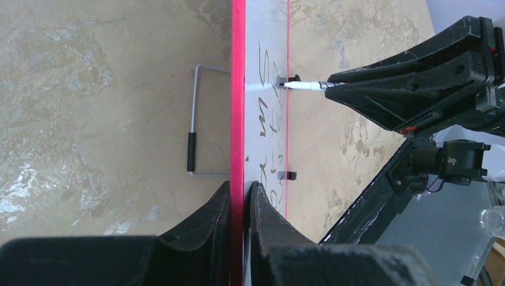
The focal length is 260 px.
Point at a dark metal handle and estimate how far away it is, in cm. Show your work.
Pixel: (192, 135)
Opposite edges: (190, 171), (192, 132)
Apparent span = √((192 - 190)² + (171 - 132)²) = 39 px
Actual span ≈ 5.3 cm
Depth = focal length · actual span / apparent span = 260 · 5.3 / 39 = 35.3 cm
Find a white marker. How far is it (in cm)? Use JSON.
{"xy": [309, 86], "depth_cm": 26.5}
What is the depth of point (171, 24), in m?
0.334
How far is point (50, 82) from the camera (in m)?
0.273
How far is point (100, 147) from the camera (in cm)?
29.9
